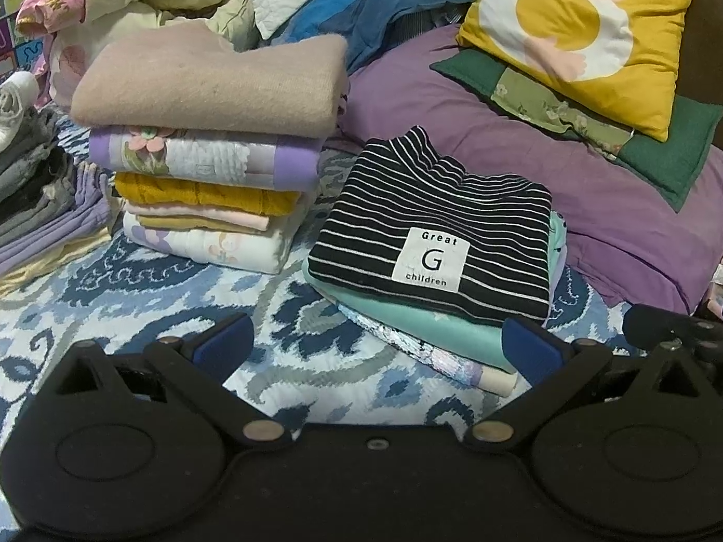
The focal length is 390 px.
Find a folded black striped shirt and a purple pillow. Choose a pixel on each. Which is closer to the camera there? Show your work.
Folded black striped shirt: pixel (444, 231), depth ≈ 28.3 cm
Purple pillow: pixel (559, 164), depth ≈ 43.7 cm
Compare the depths: 28.3 < 43.7
Closer to the camera: folded black striped shirt
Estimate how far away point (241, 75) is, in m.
0.239
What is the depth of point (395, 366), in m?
0.303
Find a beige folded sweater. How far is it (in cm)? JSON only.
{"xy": [211, 86], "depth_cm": 23.5}
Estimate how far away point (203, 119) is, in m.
0.246
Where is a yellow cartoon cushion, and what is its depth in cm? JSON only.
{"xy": [585, 18], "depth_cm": 42.6}
